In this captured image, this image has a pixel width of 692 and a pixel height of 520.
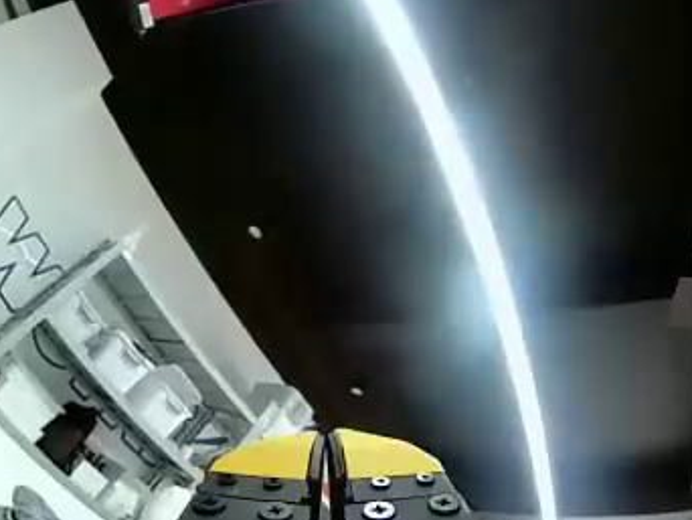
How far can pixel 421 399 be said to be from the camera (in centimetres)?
381.9

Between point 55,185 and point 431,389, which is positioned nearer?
point 55,185

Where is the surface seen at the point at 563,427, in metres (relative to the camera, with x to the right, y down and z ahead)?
(1.970, 1.517, 3.292)

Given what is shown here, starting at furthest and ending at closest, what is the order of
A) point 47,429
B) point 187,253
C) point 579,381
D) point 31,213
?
point 187,253
point 579,381
point 31,213
point 47,429

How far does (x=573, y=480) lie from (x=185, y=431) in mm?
3892

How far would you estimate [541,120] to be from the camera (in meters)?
2.080

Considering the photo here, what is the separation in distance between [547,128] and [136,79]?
303.3 cm

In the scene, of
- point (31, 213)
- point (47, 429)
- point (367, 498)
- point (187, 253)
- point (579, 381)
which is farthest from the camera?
point (187, 253)

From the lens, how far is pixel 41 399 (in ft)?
6.515

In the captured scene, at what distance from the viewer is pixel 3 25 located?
1984 mm

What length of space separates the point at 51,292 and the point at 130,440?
4.219 ft

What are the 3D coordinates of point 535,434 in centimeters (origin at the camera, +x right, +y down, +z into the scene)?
(146.2, 133.7, 286.9)

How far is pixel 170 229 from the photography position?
3491 mm

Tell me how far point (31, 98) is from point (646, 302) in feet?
14.926

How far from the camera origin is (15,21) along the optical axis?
2064mm

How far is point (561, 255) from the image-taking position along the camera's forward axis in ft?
8.103

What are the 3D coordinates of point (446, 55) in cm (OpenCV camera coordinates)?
(55.9, -110.0, 209.7)

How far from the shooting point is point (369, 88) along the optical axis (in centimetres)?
241.1

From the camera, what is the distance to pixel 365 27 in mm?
2190

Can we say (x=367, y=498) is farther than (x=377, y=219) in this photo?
No

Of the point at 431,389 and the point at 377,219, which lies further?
the point at 431,389

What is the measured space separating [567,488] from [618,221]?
3.254 meters

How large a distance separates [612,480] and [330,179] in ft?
13.564
